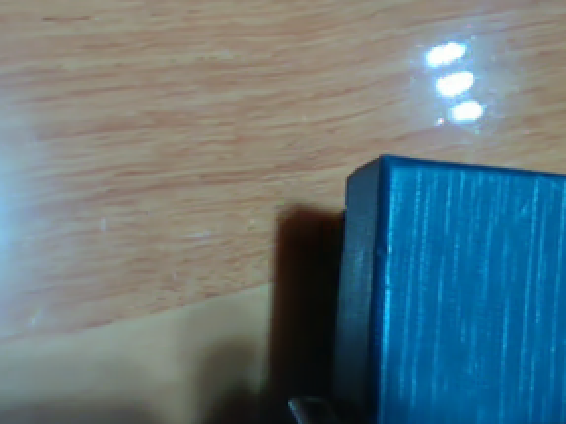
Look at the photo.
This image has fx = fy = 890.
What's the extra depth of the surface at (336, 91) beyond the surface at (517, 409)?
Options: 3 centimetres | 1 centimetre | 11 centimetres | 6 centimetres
11 centimetres
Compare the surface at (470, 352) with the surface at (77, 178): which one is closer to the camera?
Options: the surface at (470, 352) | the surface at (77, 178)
the surface at (470, 352)
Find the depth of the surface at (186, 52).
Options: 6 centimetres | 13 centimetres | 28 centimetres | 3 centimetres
28 centimetres
